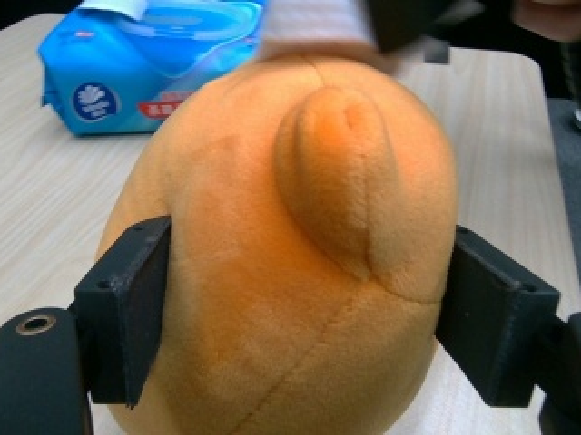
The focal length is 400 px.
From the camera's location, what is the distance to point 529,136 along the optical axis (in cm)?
28.4

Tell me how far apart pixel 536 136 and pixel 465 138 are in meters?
0.05

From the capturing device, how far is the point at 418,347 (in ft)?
0.27

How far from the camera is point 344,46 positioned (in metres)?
0.11

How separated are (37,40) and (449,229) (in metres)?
0.52

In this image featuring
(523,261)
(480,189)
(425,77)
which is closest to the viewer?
(523,261)

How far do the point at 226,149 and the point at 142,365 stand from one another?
0.05m

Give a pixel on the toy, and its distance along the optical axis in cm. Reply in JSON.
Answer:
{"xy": [284, 263], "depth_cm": 7.5}

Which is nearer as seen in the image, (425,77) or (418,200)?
(418,200)

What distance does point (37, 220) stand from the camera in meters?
0.23

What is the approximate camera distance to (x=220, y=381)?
76mm

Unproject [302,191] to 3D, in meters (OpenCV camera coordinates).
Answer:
(0.002, -0.005, 0.073)

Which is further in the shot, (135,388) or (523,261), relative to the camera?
(523,261)

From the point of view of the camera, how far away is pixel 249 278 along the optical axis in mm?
76

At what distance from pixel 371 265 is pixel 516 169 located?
0.23 meters

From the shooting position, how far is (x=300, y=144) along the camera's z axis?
73 millimetres

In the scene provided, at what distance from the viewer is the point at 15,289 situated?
198 mm

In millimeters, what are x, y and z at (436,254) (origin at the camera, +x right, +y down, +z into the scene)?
(29, 7, 80)
